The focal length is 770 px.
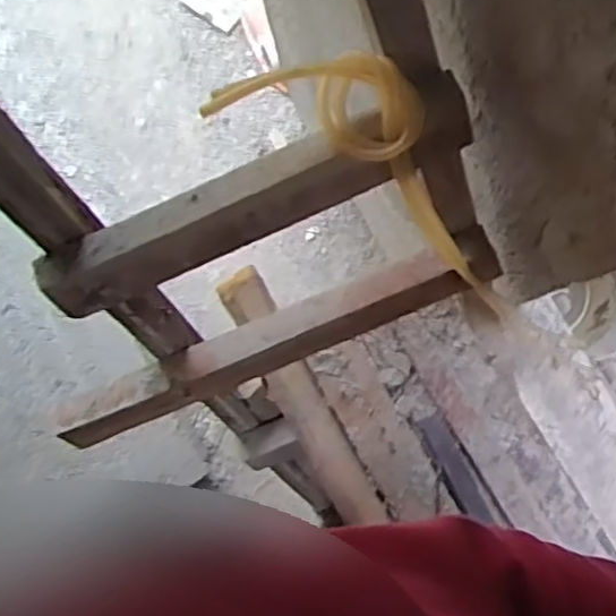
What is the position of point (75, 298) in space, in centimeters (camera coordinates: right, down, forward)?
(-18.2, -0.8, 60.2)

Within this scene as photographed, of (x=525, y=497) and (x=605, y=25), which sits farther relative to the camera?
(x=525, y=497)

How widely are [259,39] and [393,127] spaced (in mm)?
1851

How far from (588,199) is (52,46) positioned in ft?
6.524

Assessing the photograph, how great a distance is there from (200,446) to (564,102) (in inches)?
68.88

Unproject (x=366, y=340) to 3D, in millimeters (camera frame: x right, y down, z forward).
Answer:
(70, 39, 925)

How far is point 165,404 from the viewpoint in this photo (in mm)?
788

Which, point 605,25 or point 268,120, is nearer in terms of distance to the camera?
point 605,25

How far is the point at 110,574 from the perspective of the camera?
0.712 m

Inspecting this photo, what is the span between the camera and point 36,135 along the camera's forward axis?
2.062 meters

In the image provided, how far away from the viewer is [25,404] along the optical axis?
1.247 meters

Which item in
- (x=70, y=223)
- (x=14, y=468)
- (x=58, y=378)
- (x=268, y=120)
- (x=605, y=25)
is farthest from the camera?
(x=268, y=120)

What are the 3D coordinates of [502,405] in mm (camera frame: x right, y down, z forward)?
(232, 117, 920)

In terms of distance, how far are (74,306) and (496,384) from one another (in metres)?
0.529

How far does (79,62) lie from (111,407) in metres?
1.686

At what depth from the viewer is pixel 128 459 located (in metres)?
1.513

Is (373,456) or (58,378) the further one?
(58,378)

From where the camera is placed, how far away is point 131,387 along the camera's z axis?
772 mm

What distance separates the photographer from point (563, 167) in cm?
58.4

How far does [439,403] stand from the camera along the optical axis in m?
0.922

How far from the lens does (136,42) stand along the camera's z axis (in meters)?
2.248

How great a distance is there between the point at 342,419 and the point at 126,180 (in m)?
1.426

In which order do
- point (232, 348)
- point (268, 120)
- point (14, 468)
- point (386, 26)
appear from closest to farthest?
point (386, 26) < point (232, 348) < point (14, 468) < point (268, 120)
